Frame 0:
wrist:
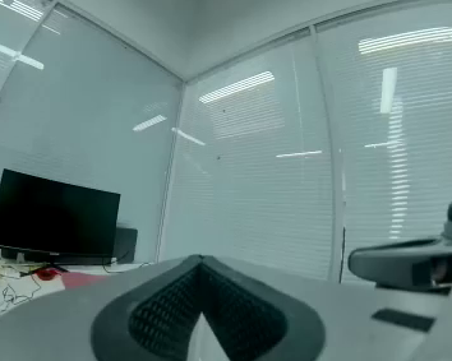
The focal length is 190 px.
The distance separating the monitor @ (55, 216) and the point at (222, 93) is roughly 134.3 cm.
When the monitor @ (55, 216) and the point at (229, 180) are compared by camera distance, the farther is the point at (229, 180).
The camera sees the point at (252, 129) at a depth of 118.4 cm.
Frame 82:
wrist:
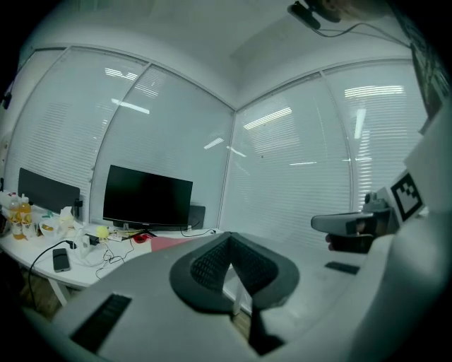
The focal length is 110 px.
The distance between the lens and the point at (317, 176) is 60.1 cm.
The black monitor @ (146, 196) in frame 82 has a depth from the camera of 63.9 cm.
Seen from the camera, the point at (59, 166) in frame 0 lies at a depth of 85.8 cm.
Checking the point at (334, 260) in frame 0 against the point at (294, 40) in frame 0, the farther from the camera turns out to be the point at (294, 40) in frame 0.
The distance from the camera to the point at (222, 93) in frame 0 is 138.0 cm.
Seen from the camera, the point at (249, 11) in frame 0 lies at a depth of 140.4 cm.
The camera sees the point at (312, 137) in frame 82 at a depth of 64.7 cm.
